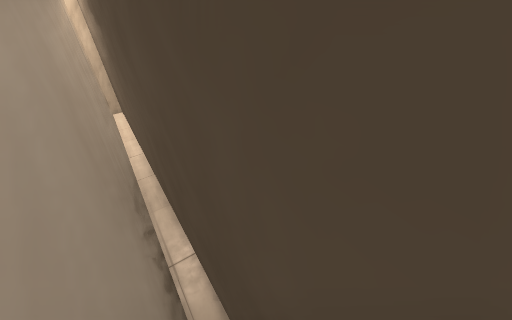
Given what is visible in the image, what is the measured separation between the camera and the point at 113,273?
8.43 inches

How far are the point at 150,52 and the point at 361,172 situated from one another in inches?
17.04

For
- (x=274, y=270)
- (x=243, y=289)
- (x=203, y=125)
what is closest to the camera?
(x=274, y=270)

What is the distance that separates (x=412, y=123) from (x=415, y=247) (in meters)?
0.06

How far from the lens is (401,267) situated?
114mm

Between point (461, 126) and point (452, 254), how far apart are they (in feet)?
0.17

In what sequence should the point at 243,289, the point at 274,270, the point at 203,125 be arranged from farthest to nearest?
the point at 243,289 → the point at 203,125 → the point at 274,270

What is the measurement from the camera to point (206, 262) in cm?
91.9

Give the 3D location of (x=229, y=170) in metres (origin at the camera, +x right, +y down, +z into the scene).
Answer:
(-0.031, 0.012, 0.282)

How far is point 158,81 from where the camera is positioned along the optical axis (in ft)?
1.49

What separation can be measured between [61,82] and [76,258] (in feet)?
1.07

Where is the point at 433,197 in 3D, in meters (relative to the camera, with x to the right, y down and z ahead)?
(0.066, 0.014, 0.089)

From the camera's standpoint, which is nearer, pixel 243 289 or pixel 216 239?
pixel 243 289

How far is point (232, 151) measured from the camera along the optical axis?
0.824 feet

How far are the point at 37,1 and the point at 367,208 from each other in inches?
27.04

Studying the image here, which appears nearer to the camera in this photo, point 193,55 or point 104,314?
point 104,314

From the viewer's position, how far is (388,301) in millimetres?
130

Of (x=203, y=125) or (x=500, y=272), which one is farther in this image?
(x=203, y=125)

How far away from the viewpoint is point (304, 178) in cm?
15.6

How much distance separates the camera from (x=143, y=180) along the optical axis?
194.2 centimetres

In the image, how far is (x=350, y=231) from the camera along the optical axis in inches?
5.36

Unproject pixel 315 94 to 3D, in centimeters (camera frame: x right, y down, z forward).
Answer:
(3.0, -3.3, 12.1)

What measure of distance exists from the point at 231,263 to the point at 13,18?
1.534 ft
